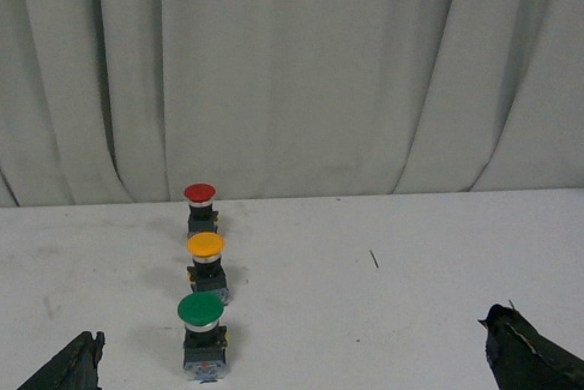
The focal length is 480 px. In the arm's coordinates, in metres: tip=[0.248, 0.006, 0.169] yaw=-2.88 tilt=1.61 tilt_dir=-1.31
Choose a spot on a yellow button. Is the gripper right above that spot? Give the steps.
Yellow button: pixel (205, 261)
Spot straight below the gripper: below the image
Gap right in the image ~ -0.045 m
Gap up in the image ~ 0.326 m
Image right, in the arm's axes = (cos(yaw), sin(yaw)) = (cos(-2.88), sin(-2.88)) = (-0.966, -0.259)
Image up, in the arm's axes = (-sin(yaw), cos(yaw)) = (0.259, -0.966)
Move = gap right * image right + gap up * image up = -0.045 * (-0.966, -0.259) + 0.326 * (0.259, -0.966) = (0.128, -0.303) m
Goal = tip + move = (0.248, 0.006) + (0.128, -0.303) = (0.376, -0.297) m
Distance to move = sqrt(0.128**2 + (-0.303)**2) = 0.329 m
Lined up (within 0.02 m)? 0.329 >= 0.02, so no
